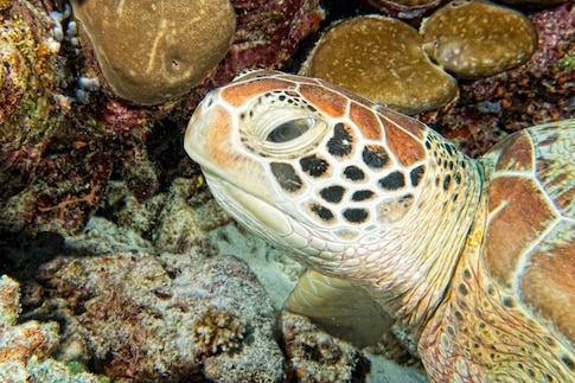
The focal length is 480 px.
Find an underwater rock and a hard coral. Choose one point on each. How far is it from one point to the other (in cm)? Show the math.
Underwater rock: at (171, 331), depth: about 32.1 cm
Hard coral: at (478, 38), depth: about 42.6 cm
Gap across the image: about 34.2 cm
Depth gap = 42.6 - 32.1 = 10.5 cm
Straight-line distance = sqrt(gap across the image^2 + depth gap^2) = sqrt(34.2^2 + 10.5^2) = 35.8 cm
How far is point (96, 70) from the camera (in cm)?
38.0
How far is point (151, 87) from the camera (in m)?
0.376
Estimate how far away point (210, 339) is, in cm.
31.9
